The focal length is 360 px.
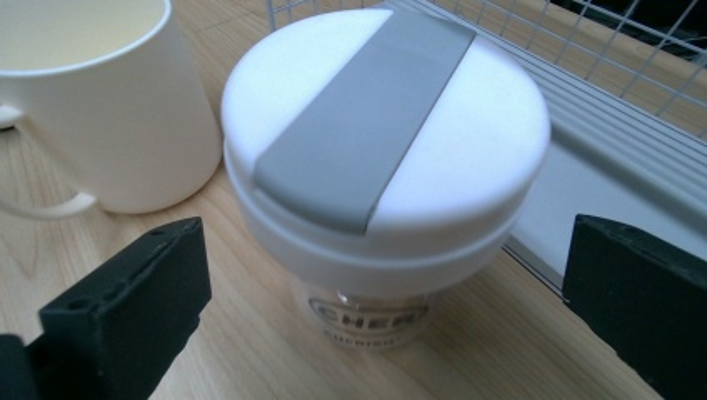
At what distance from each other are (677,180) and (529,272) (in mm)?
110

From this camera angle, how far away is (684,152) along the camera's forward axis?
0.725 feet

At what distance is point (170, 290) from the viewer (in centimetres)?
6.8

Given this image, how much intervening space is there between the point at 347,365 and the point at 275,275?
5.4 centimetres

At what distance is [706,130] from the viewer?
0.249m

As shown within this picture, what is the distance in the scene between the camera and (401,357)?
15.8 centimetres

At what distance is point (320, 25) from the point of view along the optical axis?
113 mm

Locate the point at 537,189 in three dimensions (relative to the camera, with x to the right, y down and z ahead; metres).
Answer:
(0.103, -0.006, 0.201)

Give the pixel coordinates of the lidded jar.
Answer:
(384, 167)

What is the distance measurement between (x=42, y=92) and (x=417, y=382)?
0.184 metres

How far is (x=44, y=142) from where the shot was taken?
5.93 inches

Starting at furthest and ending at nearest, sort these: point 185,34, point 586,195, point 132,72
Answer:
point 185,34 > point 586,195 > point 132,72

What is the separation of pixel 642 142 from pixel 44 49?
1.107ft

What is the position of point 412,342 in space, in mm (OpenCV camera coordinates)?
(27, 64, 162)

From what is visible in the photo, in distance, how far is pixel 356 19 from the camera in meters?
0.116

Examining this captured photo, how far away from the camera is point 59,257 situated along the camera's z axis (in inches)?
7.10

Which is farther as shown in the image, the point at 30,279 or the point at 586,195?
the point at 586,195

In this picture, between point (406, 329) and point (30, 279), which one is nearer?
point (406, 329)
